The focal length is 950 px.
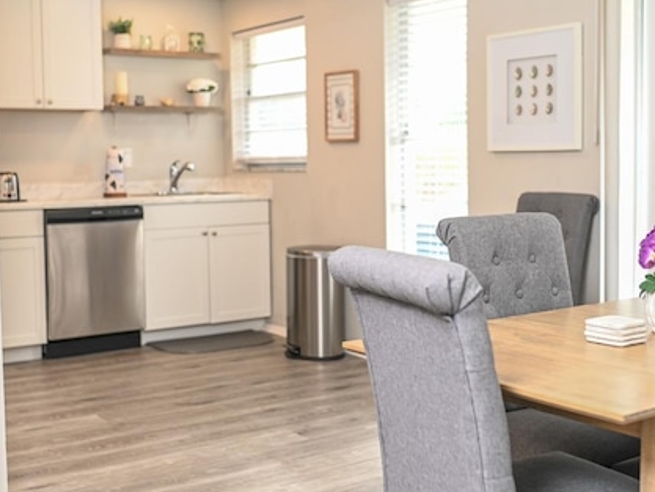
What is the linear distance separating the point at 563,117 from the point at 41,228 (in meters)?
3.06

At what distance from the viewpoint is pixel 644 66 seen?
396 cm

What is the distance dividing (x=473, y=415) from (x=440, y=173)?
134 inches

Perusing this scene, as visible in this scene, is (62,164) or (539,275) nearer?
(539,275)

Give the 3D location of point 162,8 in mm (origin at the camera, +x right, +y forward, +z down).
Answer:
(-1150, 6549, -1654)

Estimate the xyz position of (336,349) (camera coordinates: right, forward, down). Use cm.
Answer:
(5, 561, 61)

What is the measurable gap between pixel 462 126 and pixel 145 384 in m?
2.14

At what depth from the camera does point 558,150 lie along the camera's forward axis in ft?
14.0

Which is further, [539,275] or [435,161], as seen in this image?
[435,161]

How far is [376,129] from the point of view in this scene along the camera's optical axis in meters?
5.40

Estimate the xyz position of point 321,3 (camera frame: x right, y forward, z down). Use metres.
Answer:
(-0.04, 5.78, -1.48)

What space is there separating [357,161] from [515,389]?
3799 mm

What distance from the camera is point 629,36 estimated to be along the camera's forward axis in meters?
4.00

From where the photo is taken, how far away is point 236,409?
4.50 meters

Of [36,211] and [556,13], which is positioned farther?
[36,211]

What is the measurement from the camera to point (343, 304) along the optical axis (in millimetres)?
5656

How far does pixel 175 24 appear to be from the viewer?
6.61 metres

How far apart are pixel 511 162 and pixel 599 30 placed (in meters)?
0.76

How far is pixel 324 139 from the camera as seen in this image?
5.82 m

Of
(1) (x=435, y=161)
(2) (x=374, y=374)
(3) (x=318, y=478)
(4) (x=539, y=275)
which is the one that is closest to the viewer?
(2) (x=374, y=374)

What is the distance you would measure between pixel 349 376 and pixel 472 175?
4.20 ft

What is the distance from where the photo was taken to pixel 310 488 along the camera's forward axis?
134 inches

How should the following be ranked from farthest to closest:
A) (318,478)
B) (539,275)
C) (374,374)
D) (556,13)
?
(556,13) → (318,478) → (539,275) → (374,374)
